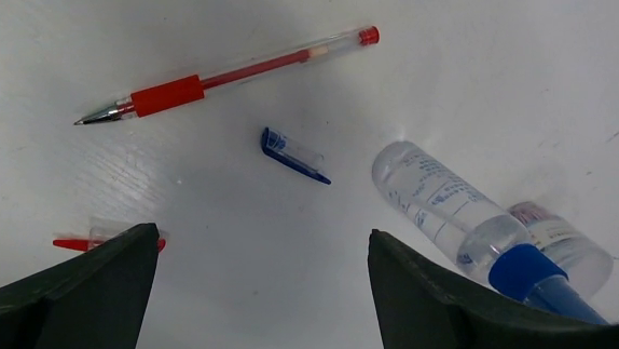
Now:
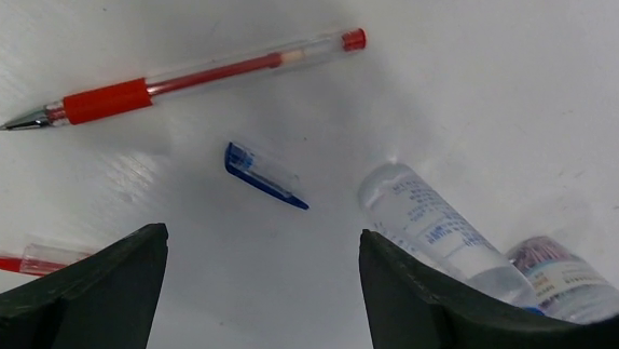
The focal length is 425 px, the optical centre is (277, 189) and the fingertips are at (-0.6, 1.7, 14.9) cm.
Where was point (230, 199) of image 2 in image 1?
[266, 178]
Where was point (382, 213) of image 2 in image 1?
[394, 184]
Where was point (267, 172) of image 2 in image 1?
[297, 152]
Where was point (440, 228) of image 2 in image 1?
[447, 190]
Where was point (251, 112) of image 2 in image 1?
[284, 101]
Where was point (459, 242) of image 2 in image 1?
[464, 200]
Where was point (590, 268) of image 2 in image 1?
[569, 225]
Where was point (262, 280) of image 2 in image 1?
[291, 250]
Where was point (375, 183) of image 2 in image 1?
[387, 159]
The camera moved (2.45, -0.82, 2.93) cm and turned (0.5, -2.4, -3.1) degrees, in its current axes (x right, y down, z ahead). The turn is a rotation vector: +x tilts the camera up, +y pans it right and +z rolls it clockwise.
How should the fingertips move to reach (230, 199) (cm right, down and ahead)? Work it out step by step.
Match in image 1: (266, 178)
Lens distortion: small
With the camera's turn undone = (266, 178) rotated by (-0.5, 2.4, 3.1) degrees = (284, 182)
Parallax in x = 284 - 230 = 54 px
Pixels from centre = 284 - 277 = 7 px
Depth = (focal length * move right - pixels from centre * move ahead) / parallax = (425 * 2.45 - 7 * 2.93) / 54 = (1041.25 - 20.51) / 54 = 1020.74 / 54 = 18.9 cm
Right of the camera = (x - centre x) * depth / focal length = (230 - 277) * 18.9 / 425 = -2.1 cm
Down from the camera = (y - centre y) * depth / focal length = (199 - 189) * 18.9 / 425 = 0.4 cm
From the fingertips = (right, down, depth) - fingertips = (-2.1, 0.4, 18.9) - (-0.6, 1.7, 14.9) = (-1.5, -1.3, 4.0) cm
If I closed now, would that point be between the fingertips? no
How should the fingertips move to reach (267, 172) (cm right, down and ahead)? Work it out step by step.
Match in image 1: (297, 152)
Lens distortion: small
With the camera's turn undone = (297, 152) rotated by (-0.5, 2.4, 3.1) degrees = (317, 157)
Parallax in x = 317 - 267 = 50 px
Pixels from centre = 317 - 277 = 40 px
Depth = (focal length * move right - pixels from centre * move ahead) / parallax = (425 * 2.45 - 40 * 2.93) / 50 = (1041.25 - 117.2) / 50 = 924.05 / 50 = 18.5 cm
Right of the camera = (x - centre x) * depth / focal length = (267 - 277) * 18.5 / 425 = -0.4 cm
Down from the camera = (y - centre y) * depth / focal length = (172 - 189) * 18.5 / 425 = -0.7 cm
From the fingertips = (right, down, depth) - fingertips = (-0.4, -0.7, 18.5) - (-0.6, 1.7, 14.9) = (0.2, -2.4, 3.6) cm
If I closed now, would that point be between the fingertips? no
